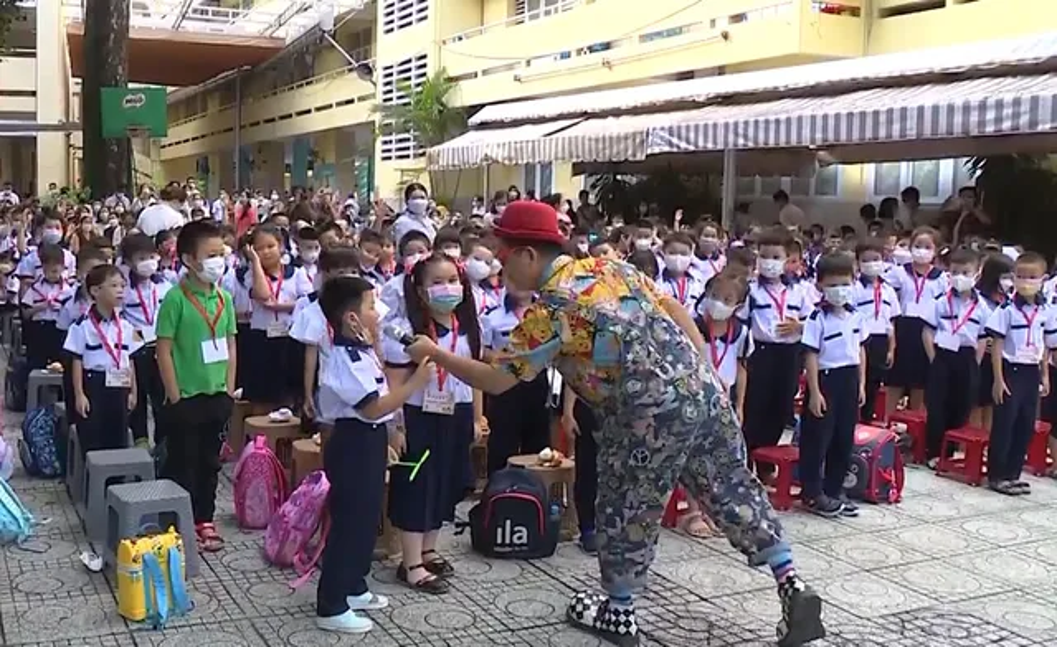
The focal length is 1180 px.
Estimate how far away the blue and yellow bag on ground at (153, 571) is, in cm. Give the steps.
Edges: (158, 533), (158, 628)
Physical span ≈ 37.3 cm
Span in pixels = 628 − 533 = 95 px
Depth = focal length × physical span ÷ span in pixels = 1180 × 37.3 ÷ 95 = 463.3 cm
